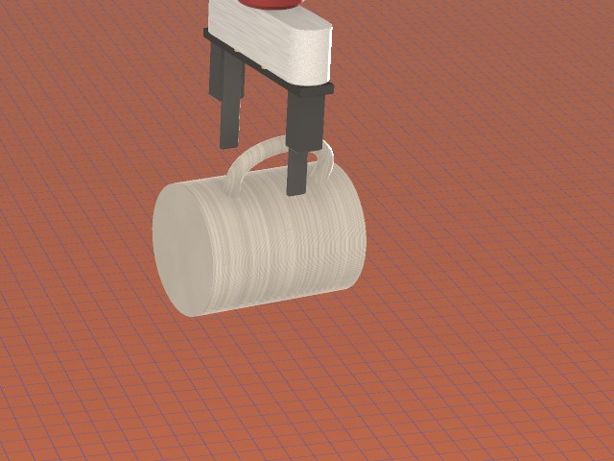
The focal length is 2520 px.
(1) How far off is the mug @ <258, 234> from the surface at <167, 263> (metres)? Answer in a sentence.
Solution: The surface at <167, 263> and the mug @ <258, 234> sit about 0.07 m from each other.
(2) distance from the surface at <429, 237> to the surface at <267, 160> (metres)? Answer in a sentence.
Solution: The real-world distance between the surface at <429, 237> and the surface at <267, 160> is approximately 0.45 m.
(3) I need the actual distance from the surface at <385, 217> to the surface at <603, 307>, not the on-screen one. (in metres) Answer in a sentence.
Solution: In the real scene, the surface at <385, 217> and the surface at <603, 307> are separated by 0.50 m, point to point.
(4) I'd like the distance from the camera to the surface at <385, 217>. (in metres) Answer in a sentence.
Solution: Relative to the camera, the surface at <385, 217> sits at a depth of 4.39 m.
